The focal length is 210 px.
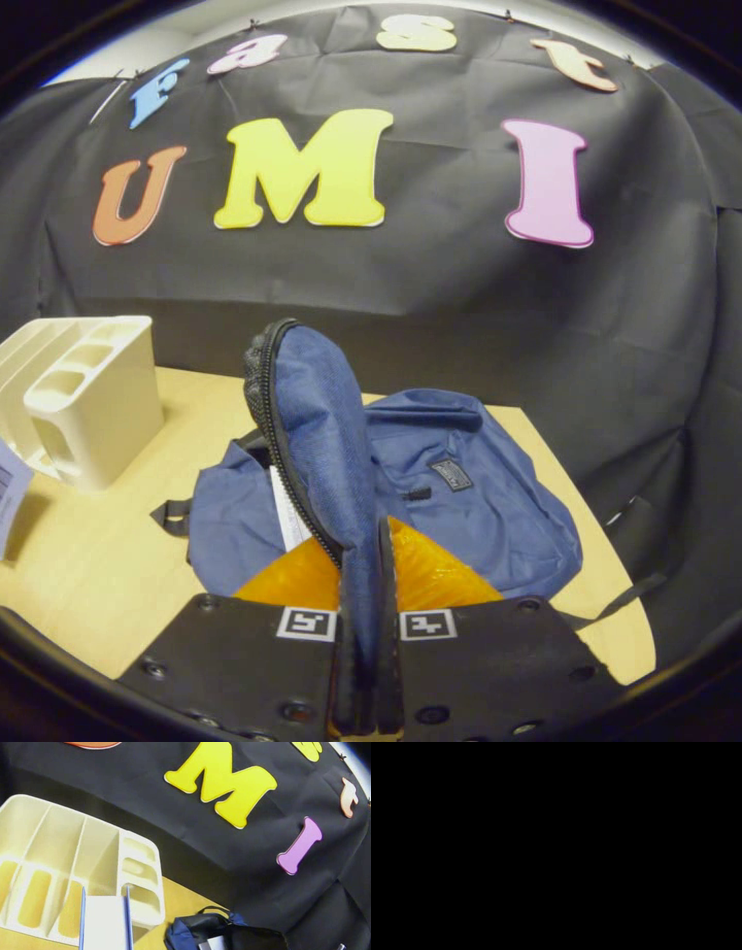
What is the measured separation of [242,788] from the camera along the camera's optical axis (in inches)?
27.71

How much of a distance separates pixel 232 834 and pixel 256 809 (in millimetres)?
157

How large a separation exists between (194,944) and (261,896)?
557 mm

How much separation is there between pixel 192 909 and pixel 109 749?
2.237 ft

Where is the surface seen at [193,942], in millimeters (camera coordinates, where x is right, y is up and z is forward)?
(39, -296, 514)

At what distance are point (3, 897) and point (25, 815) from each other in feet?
0.656

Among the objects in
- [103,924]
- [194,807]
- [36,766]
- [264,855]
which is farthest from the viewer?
[264,855]

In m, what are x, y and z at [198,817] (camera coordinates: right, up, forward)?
(0.052, 0.114, 0.717)

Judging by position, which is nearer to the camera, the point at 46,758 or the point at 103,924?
the point at 103,924

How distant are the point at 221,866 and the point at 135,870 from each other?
476 mm

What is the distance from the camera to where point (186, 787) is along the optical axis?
667 millimetres

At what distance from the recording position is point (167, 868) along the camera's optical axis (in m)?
0.776

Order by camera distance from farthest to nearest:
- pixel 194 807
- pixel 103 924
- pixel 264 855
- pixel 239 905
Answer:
pixel 239 905
pixel 264 855
pixel 194 807
pixel 103 924

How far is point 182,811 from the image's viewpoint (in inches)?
27.33

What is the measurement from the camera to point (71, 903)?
0.365 meters

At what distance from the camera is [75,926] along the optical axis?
32.3cm

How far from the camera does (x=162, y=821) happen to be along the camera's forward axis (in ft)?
2.255

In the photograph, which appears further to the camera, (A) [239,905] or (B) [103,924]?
(A) [239,905]

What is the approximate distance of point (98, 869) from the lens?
420mm

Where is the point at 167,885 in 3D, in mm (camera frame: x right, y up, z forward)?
(-67, -168, 754)

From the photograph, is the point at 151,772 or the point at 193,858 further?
the point at 193,858

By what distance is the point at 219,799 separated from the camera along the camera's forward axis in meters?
0.708

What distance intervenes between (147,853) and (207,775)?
0.403 meters
